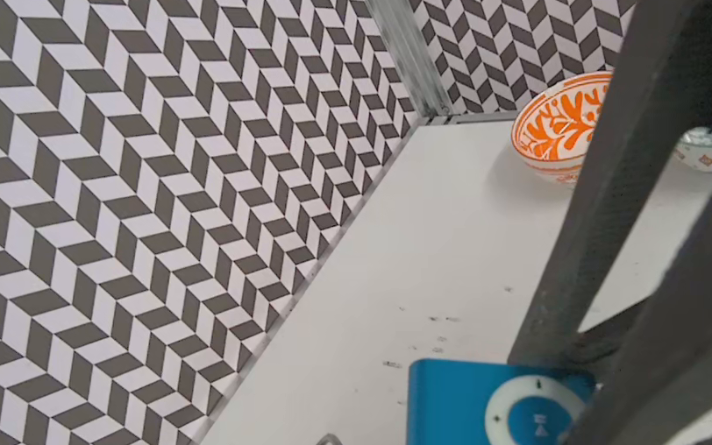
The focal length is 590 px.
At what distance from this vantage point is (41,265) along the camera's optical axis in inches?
18.68

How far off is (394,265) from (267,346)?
0.15 meters

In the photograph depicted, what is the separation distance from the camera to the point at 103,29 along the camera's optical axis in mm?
503

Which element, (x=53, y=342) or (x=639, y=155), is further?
(x=53, y=342)

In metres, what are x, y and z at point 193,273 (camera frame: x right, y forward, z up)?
(-0.145, 0.559, -0.050)

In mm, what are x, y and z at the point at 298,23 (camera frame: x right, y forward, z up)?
(-50, 629, 179)

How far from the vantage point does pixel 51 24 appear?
0.48 metres

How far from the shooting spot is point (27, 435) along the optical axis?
0.47 meters

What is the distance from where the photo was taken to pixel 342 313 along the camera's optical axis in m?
0.56

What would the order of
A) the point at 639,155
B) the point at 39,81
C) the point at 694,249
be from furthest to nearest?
1. the point at 39,81
2. the point at 639,155
3. the point at 694,249

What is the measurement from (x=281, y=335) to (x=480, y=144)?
0.938 feet

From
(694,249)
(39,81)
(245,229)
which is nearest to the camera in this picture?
(694,249)

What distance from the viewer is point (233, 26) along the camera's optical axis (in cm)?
58.0

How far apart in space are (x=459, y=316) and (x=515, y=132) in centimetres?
15.7

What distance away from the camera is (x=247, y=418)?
53.0cm

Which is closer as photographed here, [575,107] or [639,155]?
[639,155]

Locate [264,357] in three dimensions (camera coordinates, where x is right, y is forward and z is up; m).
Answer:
(-0.086, 0.576, -0.129)

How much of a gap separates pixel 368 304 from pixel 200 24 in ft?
0.89

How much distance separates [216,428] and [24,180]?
0.800 ft

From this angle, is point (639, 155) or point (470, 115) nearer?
point (639, 155)

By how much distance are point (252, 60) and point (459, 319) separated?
0.991ft

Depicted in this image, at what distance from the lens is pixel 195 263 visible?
56.1 cm

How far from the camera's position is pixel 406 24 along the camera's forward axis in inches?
27.71
